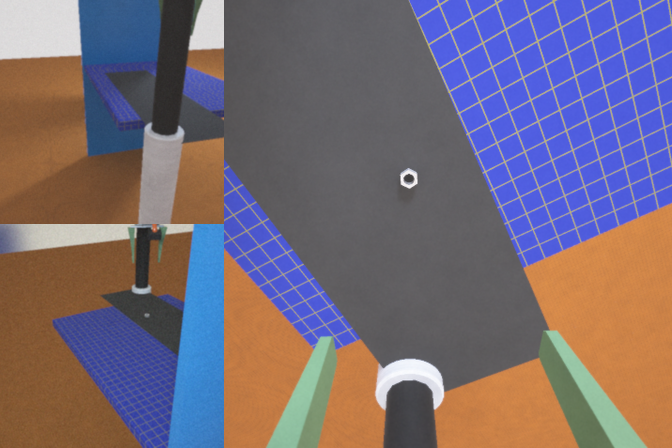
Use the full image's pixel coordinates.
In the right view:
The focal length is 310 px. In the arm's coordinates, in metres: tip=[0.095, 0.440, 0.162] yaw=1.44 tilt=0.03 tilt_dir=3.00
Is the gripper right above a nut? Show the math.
Nut: pixel (404, 182)
Going straight down, the gripper lands at: (420, 193)
Gap right in the image ≈ -0.015 m
Gap up in the image ≈ 0.014 m
Image right, in the arm's axes = (cos(yaw), sin(yaw)) = (cos(1.44), sin(1.44)) = (0.130, 0.991)
Image up, in the arm's axes = (-sin(yaw), cos(yaw)) = (-0.991, 0.130)
Move = gap right × image right + gap up × image up = -0.015 × (0.130, 0.991) + 0.014 × (-0.991, 0.130) = (-0.016, -0.013) m
New position = tip + move = (0.095, 0.440) + (-0.016, -0.013) = (0.079, 0.427) m
Length of the move = √((-0.016)² + (-0.013)²) = 0.021 m
Lined up (within 0.02 m)? 0.021 ≥ 0.02, so no
